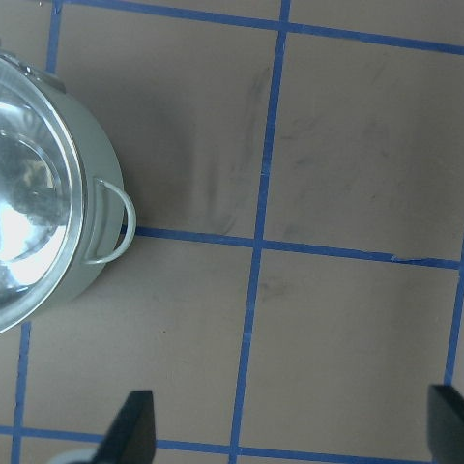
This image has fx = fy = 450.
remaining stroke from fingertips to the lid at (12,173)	26.6 centimetres
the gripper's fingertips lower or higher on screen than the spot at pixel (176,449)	Higher
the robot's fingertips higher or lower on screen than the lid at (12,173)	Lower
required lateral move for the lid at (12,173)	Left
